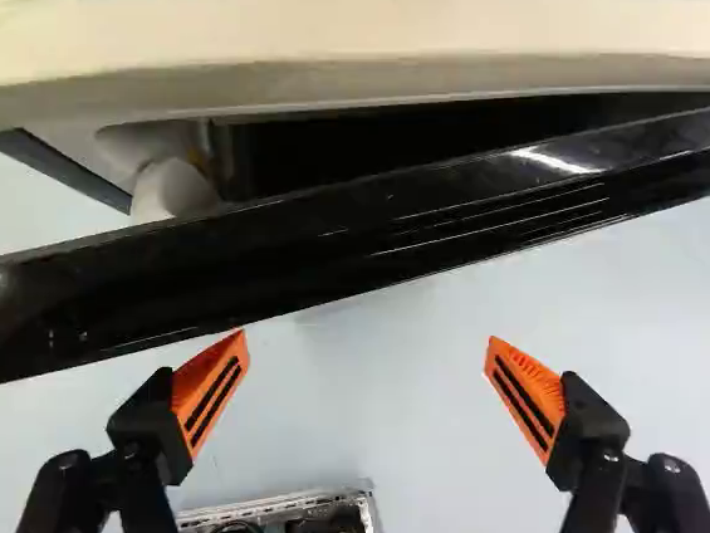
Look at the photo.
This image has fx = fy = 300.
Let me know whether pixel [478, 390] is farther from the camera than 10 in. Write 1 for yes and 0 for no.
1

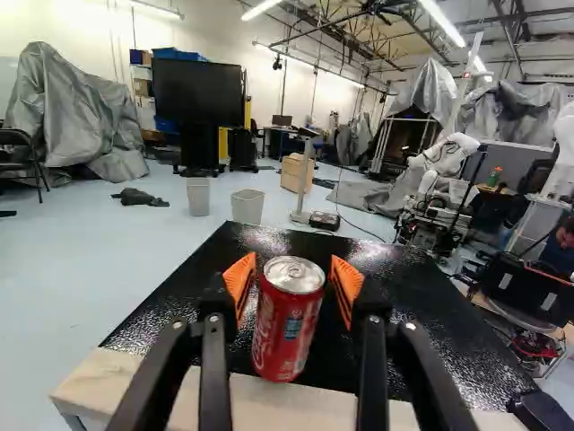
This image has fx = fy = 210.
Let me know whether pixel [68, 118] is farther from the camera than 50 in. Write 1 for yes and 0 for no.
1

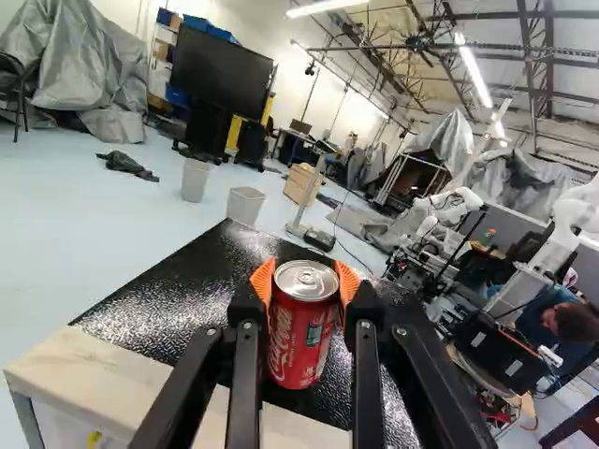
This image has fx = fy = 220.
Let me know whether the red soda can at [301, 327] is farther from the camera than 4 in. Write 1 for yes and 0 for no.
1

